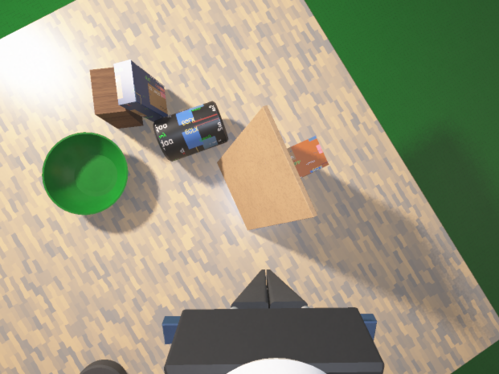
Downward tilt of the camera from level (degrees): 86
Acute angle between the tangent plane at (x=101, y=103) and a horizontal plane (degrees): 0
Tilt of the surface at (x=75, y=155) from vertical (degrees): 49
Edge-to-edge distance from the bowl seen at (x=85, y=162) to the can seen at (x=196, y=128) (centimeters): 6.6
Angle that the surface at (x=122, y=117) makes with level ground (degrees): 90
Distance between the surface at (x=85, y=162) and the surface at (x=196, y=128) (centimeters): 22.4
